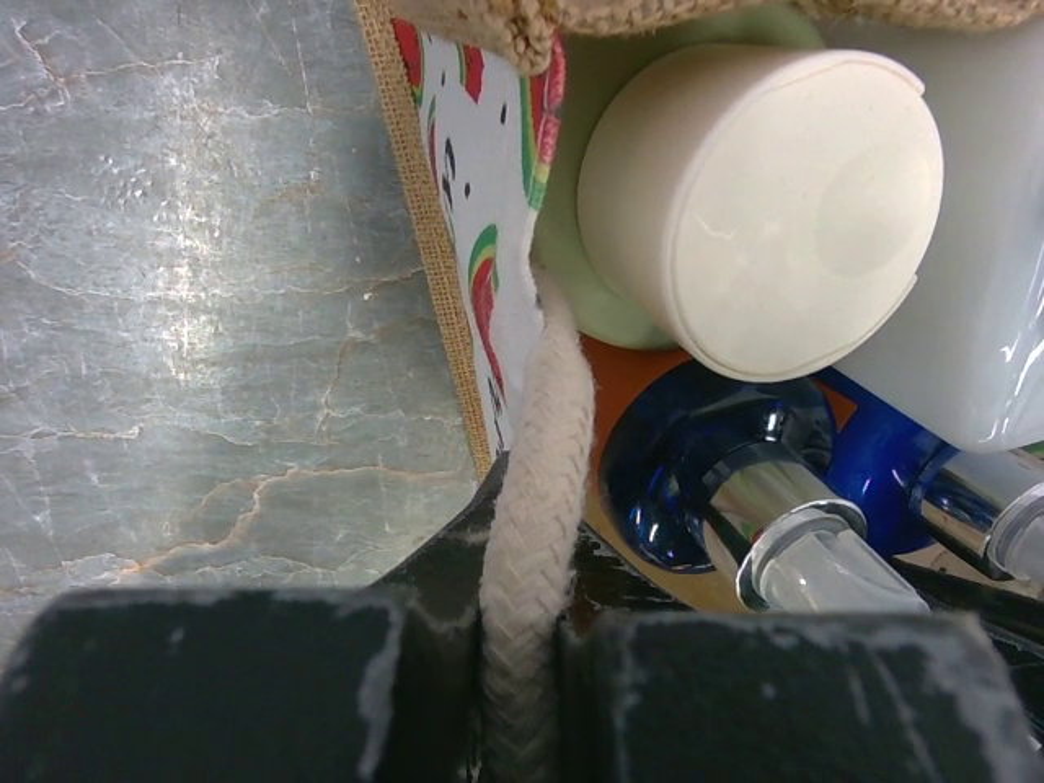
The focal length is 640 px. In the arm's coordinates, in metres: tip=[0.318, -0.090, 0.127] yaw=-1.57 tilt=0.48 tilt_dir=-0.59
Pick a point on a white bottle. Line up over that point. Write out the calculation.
White bottle: at (955, 359)
Going straight down, the gripper lands at: (442, 310)
Gap right in the picture ≈ 0.070 m
Gap up in the picture ≈ 0.038 m (as if seen from straight overhead; perspective puts the point's pixel below the landing spot)
Picture right, in the arm's axes = (cos(yaw), sin(yaw)) = (cos(-1.57), sin(-1.57)) = (0.001, -1.000)
Picture up, in the arm's axes = (-sin(yaw), cos(yaw)) = (1.000, 0.001)
Move = gap right × picture right + gap up × picture up = 0.070 × (0.001, -1.000) + 0.038 × (1.000, 0.001) = (0.038, -0.070) m
New position = tip + move = (0.318, -0.090) + (0.038, -0.070) = (0.356, -0.160) m
Distance to move = √(0.038² + (-0.070)²) = 0.080 m
Lined up to begin with (within 0.02 m)? 0.080 ≥ 0.02, so no
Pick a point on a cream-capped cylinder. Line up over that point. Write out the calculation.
Cream-capped cylinder: at (759, 188)
Going straight down, the gripper lands at: (442, 310)
Gap right in the picture ≈ 0.021 m
Gap up in the picture ≈ 0.071 m
Picture right, in the arm's axes = (cos(yaw), sin(yaw)) = (cos(-1.57), sin(-1.57)) = (0.001, -1.000)
Picture up, in the arm's axes = (-sin(yaw), cos(yaw)) = (1.000, 0.001)
Move = gap right × picture right + gap up × picture up = 0.021 × (0.001, -1.000) + 0.071 × (1.000, 0.001) = (0.071, -0.021) m
New position = tip + move = (0.318, -0.090) + (0.071, -0.021) = (0.389, -0.111) m
Distance to move = √(0.071² + (-0.021)²) = 0.074 m
Lined up to begin with (within 0.02 m)? 0.074 ≥ 0.02, so no
